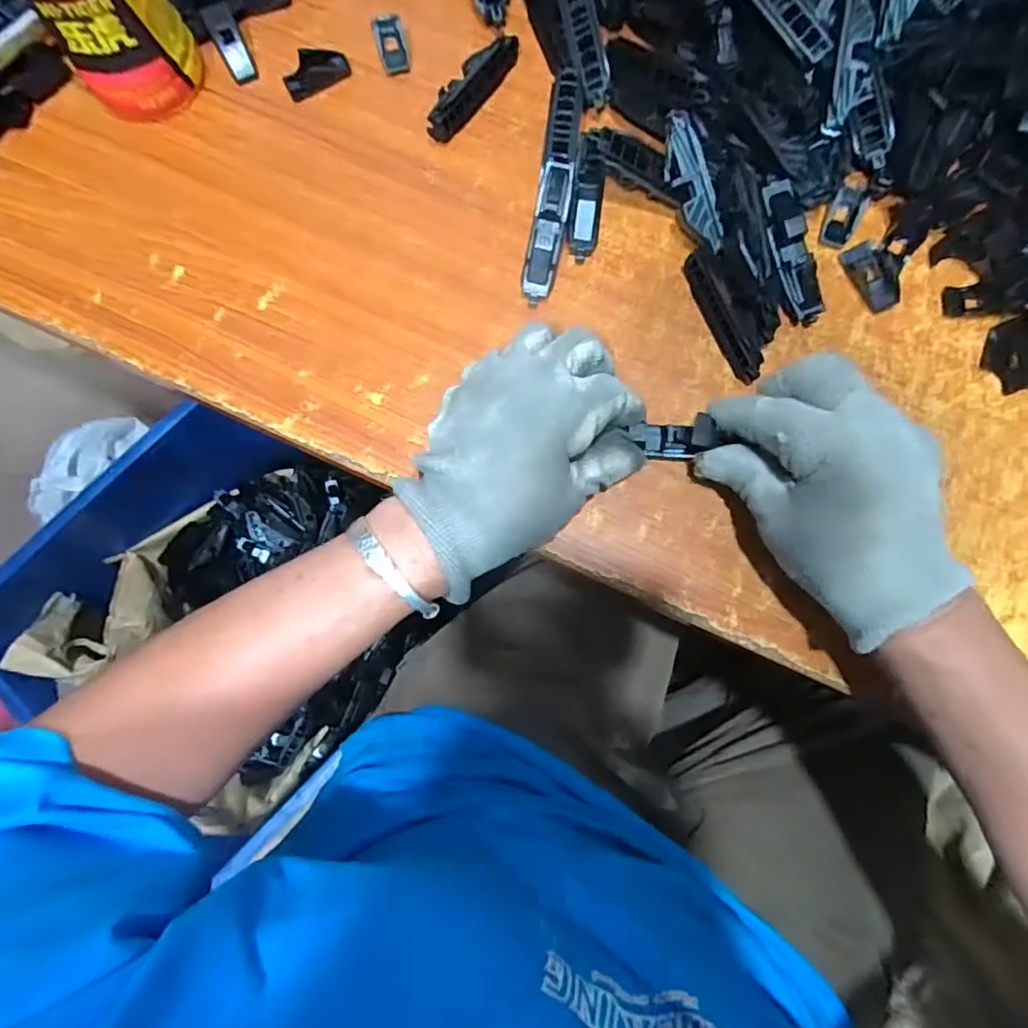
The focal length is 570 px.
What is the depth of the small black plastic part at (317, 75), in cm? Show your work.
Opposite edges: (285, 86), (345, 56)
Real span ~ 4.3 cm
Apparent span = sqrt((345 - 285)**2 + (86 - 56)**2) = 67 px
Distance = focal length * real span / apparent span = 570 * 4.3 / 67 = 36.6 cm
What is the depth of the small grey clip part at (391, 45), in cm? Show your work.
Opposite edges: (385, 16), (400, 75)
Real span ~ 3.8 cm
Apparent span = sqrt((400 - 385)**2 + (75 - 16)**2) = 61 px
Distance = focal length * real span / apparent span = 570 * 3.8 / 61 = 35.5 cm
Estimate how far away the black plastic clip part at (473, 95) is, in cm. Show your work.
Opposite edges: (516, 36), (429, 135)
Real span ~ 8.1 cm
Apparent span = sqrt((516 - 429)**2 + (135 - 36)**2) = 132 px
Distance = focal length * real span / apparent span = 570 * 8.1 / 132 = 35.0 cm
